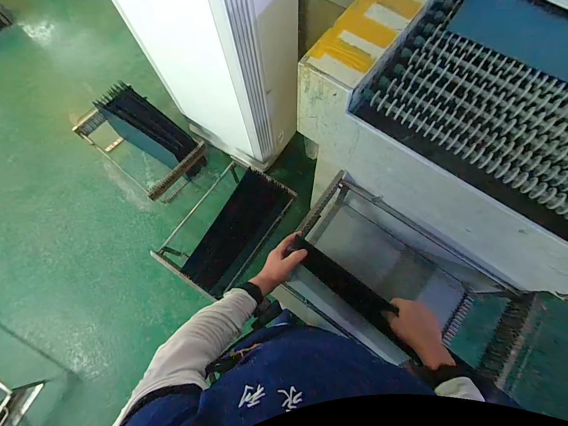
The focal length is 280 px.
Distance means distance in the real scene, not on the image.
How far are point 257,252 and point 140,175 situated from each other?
3.209 ft

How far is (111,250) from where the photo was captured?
1.664 meters

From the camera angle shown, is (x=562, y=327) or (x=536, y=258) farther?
(x=562, y=327)

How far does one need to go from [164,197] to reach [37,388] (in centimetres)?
117.9

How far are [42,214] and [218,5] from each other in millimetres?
1811

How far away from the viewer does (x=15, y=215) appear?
5.868 ft

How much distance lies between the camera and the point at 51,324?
5.083 feet

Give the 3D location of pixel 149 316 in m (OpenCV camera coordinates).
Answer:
(-0.741, 0.569, 1.523)

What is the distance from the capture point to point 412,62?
0.763m

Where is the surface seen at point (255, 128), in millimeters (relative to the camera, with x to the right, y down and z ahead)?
(-133, -398, 1306)

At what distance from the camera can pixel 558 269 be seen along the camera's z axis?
621 mm

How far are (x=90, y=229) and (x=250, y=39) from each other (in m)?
1.529

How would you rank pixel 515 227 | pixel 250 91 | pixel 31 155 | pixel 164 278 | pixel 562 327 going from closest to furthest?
1. pixel 515 227
2. pixel 562 327
3. pixel 250 91
4. pixel 164 278
5. pixel 31 155

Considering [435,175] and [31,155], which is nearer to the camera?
[435,175]

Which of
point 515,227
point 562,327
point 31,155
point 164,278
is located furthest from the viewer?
point 31,155

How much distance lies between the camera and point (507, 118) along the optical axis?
704 mm

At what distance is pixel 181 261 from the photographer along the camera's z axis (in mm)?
1594

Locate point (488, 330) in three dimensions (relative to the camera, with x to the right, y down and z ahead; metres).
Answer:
(0.687, 0.397, 0.931)

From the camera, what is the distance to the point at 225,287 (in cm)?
136.4

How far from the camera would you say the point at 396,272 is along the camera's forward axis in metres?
1.087

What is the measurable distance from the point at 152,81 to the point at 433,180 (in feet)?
7.201

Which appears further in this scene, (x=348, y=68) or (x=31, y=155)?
(x=31, y=155)

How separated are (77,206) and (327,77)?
73.29 inches
